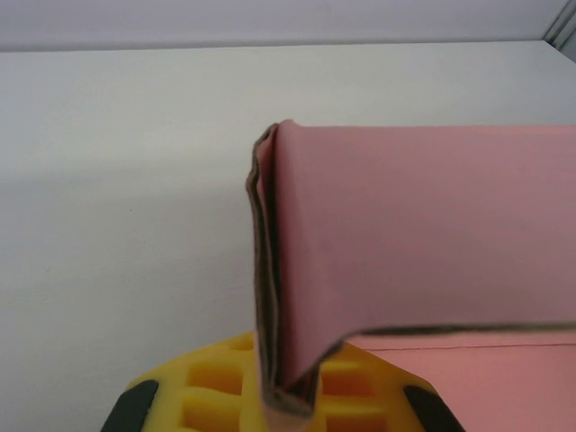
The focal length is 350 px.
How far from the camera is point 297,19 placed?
1.466 feet

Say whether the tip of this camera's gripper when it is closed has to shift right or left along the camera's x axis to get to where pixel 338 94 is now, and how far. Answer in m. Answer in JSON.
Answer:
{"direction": "right", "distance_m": 0.057}

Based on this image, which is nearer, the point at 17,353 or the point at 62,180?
the point at 17,353

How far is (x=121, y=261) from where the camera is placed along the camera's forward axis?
23.0 cm

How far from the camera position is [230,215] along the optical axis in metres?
0.266

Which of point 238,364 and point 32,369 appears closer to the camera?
point 238,364

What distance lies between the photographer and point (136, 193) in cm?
26.5

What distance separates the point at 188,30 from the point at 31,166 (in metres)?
0.247

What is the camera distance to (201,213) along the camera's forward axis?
26.3 cm

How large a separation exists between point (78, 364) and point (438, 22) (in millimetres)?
591

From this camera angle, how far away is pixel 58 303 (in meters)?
0.207

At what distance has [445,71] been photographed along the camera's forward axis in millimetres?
455

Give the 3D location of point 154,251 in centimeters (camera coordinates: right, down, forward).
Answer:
(-8.9, 2.4, 23.8)

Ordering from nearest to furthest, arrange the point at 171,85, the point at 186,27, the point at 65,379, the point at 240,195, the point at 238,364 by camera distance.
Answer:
the point at 238,364 → the point at 65,379 → the point at 240,195 → the point at 171,85 → the point at 186,27

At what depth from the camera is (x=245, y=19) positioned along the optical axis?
0.427 meters

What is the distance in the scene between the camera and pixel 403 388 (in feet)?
0.203

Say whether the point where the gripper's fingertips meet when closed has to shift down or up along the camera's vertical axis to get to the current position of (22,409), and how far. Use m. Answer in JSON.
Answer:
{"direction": "down", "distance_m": 0.062}

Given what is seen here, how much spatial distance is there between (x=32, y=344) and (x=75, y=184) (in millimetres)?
118

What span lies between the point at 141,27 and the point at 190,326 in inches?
13.81

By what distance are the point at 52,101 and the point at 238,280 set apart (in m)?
0.242

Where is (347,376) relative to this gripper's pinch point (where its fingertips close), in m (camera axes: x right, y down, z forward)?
(0.011, -0.002, -0.022)

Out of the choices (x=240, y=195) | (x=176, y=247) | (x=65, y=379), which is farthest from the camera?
(x=240, y=195)

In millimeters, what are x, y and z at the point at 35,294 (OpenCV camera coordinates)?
(-149, 47, 209)

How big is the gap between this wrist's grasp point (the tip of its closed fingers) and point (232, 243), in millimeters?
163

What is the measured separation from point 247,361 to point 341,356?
2.0cm

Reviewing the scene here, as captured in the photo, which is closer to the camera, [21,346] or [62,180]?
[21,346]

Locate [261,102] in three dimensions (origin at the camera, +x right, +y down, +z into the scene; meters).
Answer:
(-0.024, -0.115, 0.357)
